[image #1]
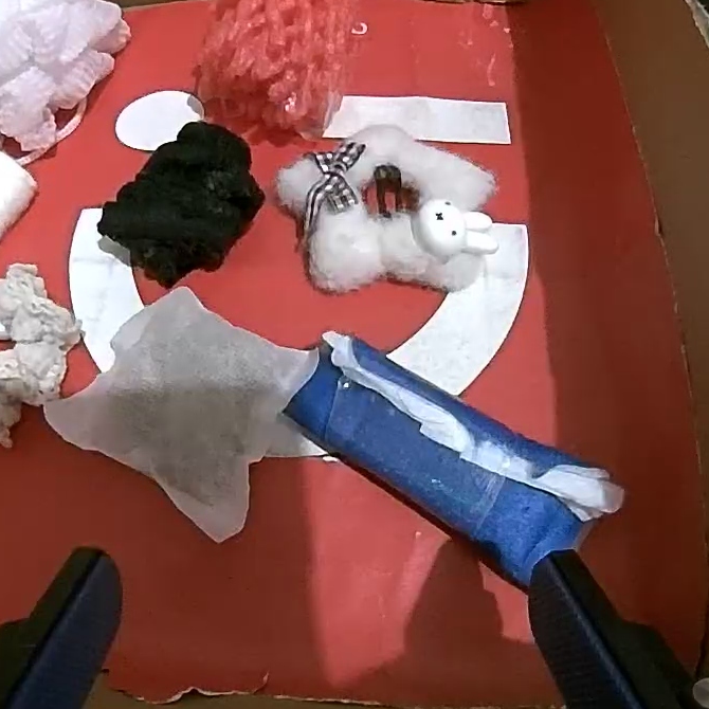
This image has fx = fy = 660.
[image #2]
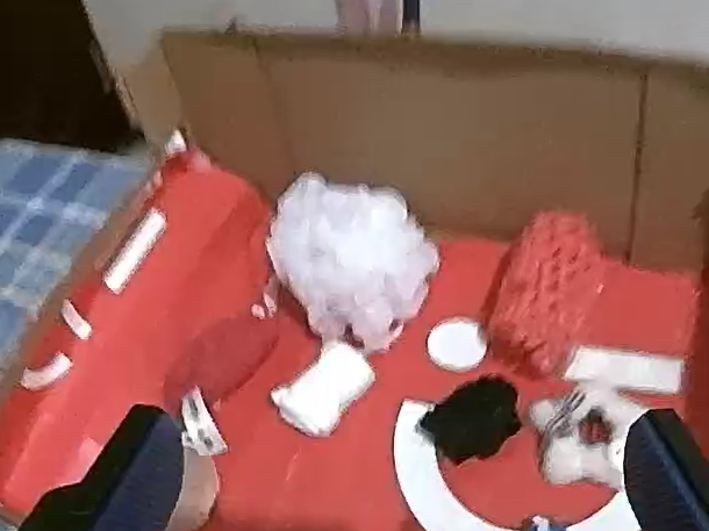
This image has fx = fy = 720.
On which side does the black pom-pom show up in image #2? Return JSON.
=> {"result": "right"}
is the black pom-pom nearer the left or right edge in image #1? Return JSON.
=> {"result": "left"}
